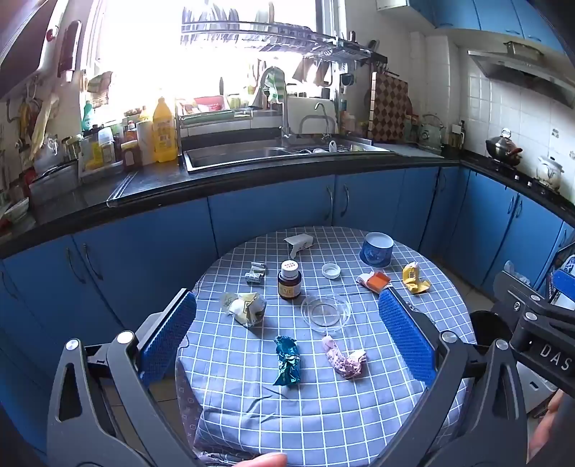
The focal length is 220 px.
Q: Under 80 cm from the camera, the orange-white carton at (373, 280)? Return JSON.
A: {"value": true}
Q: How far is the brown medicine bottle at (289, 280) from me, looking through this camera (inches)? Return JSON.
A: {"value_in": 15.0}
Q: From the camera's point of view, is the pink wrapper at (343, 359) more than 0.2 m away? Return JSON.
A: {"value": true}
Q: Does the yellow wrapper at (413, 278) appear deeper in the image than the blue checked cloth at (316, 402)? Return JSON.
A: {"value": true}
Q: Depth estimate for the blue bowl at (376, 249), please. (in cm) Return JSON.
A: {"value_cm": 46.0}
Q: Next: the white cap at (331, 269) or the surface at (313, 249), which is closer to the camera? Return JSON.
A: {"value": "white cap at (331, 269)"}
